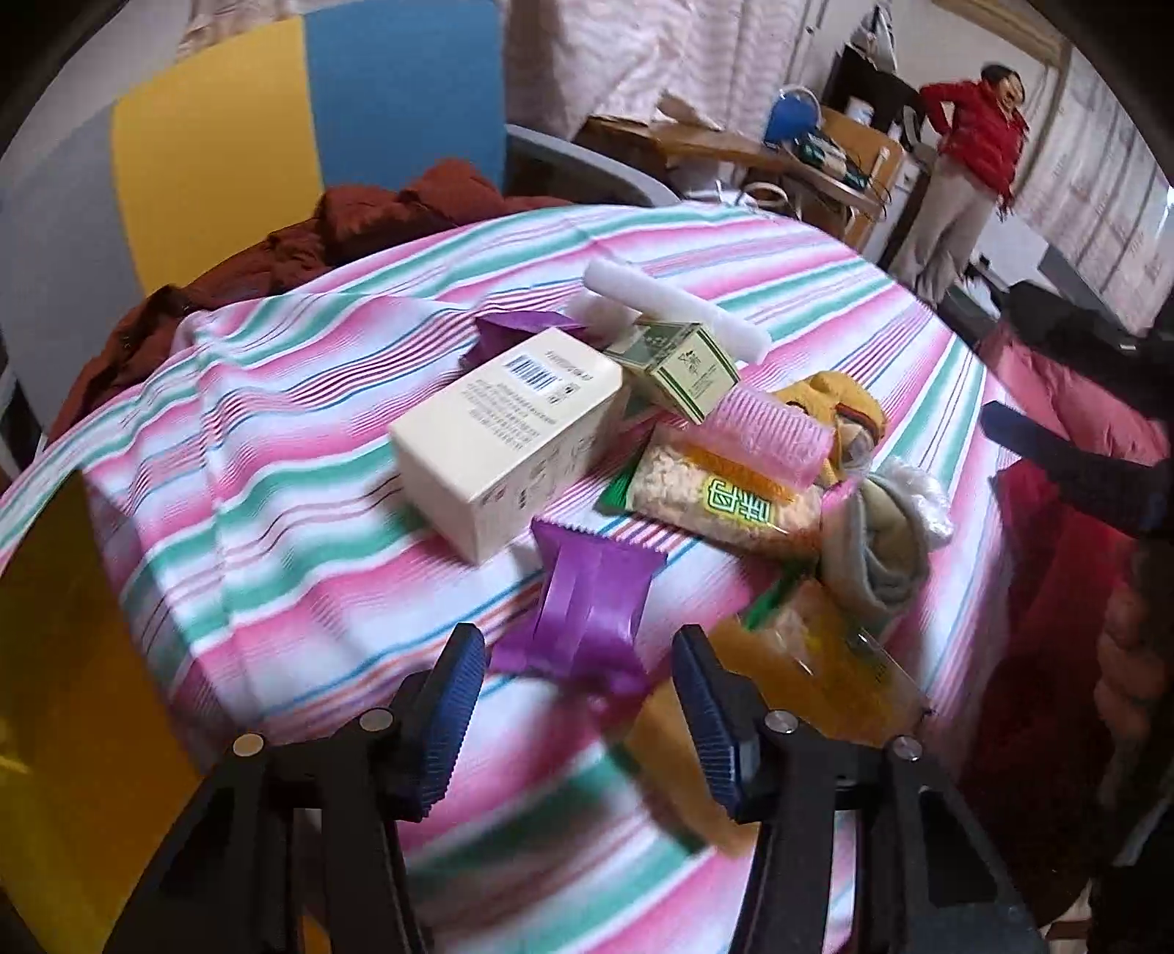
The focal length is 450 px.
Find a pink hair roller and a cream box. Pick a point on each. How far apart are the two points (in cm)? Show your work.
Pink hair roller: pixel (764, 441), depth ~ 18.4 cm
Cream box: pixel (507, 434), depth ~ 16.7 cm
Difference across the image ~ 10.8 cm
Depth difference = 18.4 - 16.7 = 1.7 cm
Distance = sqrt(difference across the image**2 + depth difference**2) = sqrt(10.8**2 + 1.7**2) = 10.9 cm
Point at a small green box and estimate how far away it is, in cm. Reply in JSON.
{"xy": [683, 360], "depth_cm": 16.6}
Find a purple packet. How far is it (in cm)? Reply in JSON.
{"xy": [588, 610], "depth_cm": 15.7}
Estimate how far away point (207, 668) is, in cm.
13.9
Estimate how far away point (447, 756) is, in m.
0.08
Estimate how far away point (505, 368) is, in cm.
18.5
